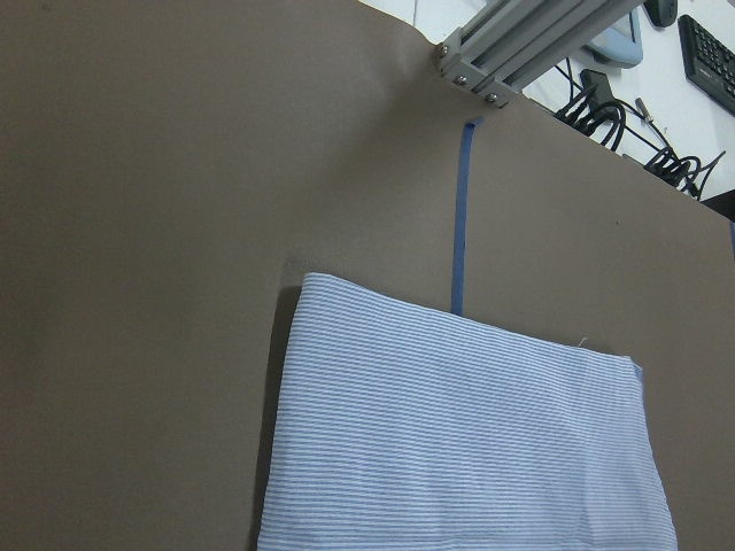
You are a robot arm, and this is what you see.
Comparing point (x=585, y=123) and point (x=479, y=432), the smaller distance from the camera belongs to point (x=479, y=432).
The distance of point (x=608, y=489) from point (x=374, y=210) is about 26.9 cm.
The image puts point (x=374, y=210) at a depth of 35.1 cm.
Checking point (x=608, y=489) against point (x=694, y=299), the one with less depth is point (x=608, y=489).
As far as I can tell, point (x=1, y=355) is 22.5 cm from the camera.
